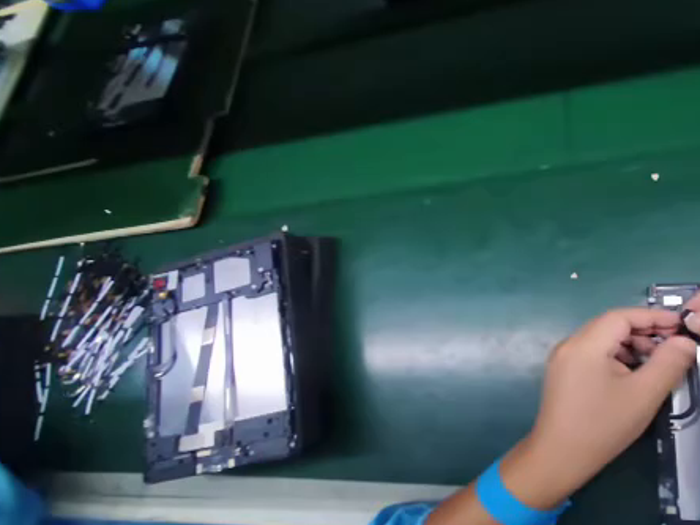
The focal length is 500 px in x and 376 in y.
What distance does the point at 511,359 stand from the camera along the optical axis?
0.396 meters

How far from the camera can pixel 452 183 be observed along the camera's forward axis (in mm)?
499

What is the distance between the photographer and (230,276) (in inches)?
21.13

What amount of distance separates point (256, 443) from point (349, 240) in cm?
24.5

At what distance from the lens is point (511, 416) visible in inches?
15.17

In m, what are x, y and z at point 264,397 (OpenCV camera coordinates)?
(-0.061, 0.145, 0.466)

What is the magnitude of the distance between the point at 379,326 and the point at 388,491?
18.2cm

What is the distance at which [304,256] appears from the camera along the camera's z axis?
0.521 m

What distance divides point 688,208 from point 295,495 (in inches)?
18.71

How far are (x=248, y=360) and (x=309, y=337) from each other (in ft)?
0.174

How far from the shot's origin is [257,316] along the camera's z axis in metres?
0.504

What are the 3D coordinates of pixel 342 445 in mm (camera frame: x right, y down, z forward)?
(-2, 209, 473)

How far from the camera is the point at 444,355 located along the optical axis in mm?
436

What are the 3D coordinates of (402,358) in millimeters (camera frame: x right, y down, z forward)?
(47, 113, 461)

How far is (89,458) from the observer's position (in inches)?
26.72

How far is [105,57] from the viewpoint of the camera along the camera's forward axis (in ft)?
2.996

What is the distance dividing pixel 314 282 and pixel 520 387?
23.2cm
